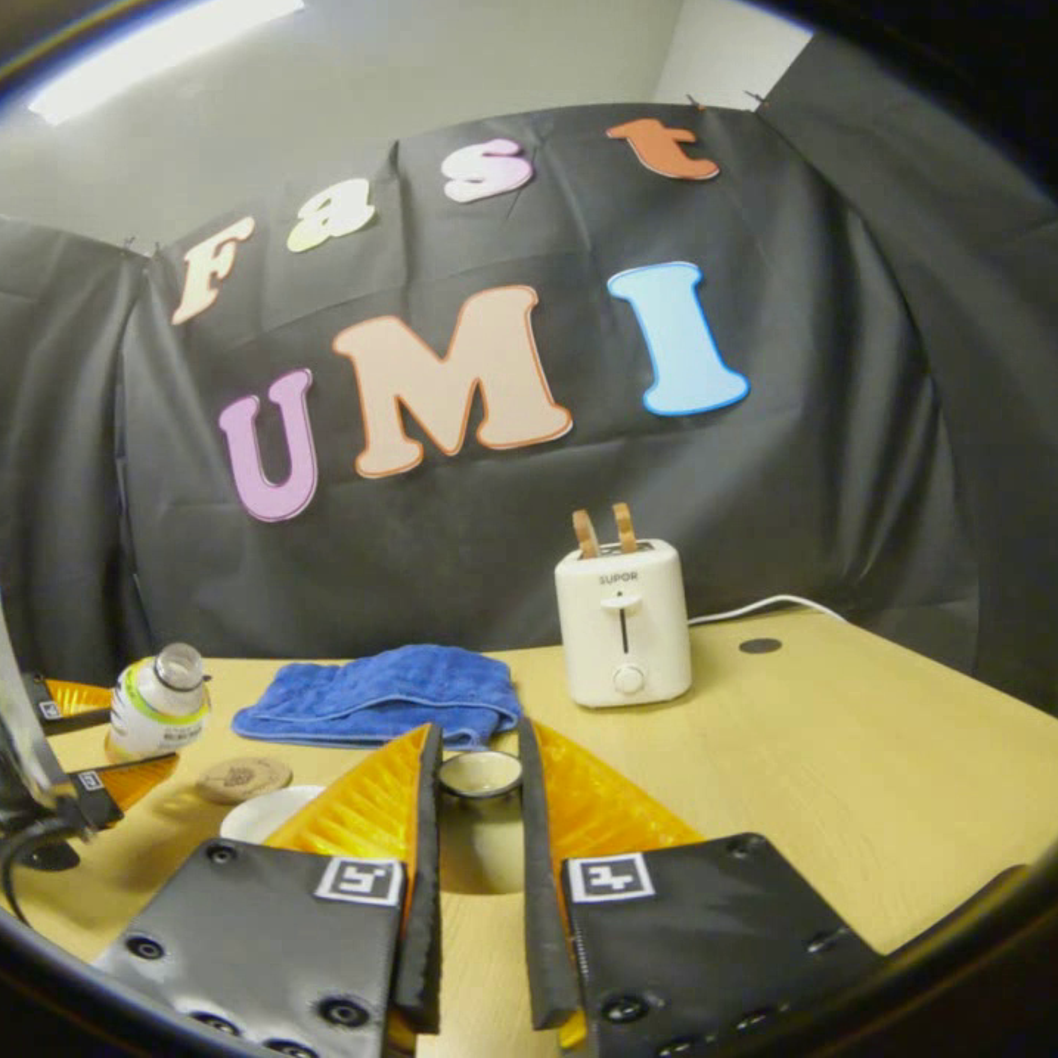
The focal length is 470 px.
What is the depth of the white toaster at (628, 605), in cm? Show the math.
Actual size ≈ 12.2 cm
Edge pixels: (556, 614), (685, 599)
Size in the image = √((685 − 556)² + (614 − 599)²) = 130 px
Depth = focal length × actual size ÷ size in the image = 470 × 12.2 ÷ 130 = 44.1 cm
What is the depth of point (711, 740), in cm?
31.7
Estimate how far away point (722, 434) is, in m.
0.614
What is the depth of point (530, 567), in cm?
75.8
